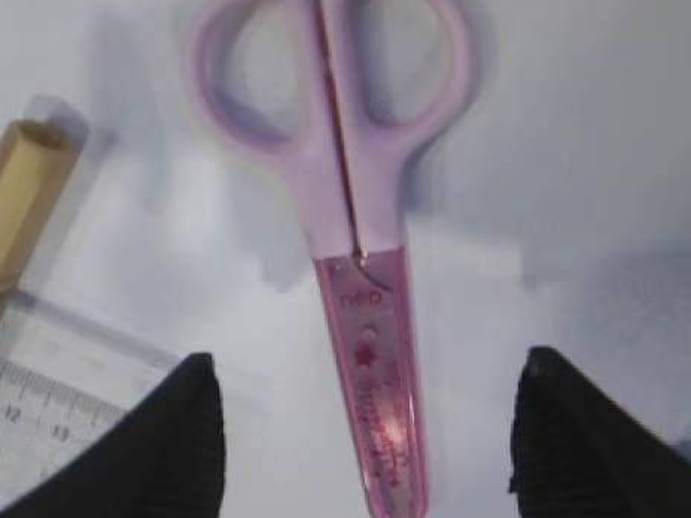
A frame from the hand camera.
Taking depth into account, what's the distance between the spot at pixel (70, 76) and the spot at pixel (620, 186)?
10.9 centimeters.

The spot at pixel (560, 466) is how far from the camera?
9.7 centimeters.

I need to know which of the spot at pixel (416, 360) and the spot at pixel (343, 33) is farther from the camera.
The spot at pixel (416, 360).

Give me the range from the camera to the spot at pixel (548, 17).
13.1 centimeters.

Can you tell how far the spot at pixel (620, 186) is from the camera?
14.2 centimeters.

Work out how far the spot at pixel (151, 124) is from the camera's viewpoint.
14.3 centimeters.

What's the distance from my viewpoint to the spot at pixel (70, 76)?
14.1 centimeters.

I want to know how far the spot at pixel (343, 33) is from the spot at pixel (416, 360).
7.0 centimeters.

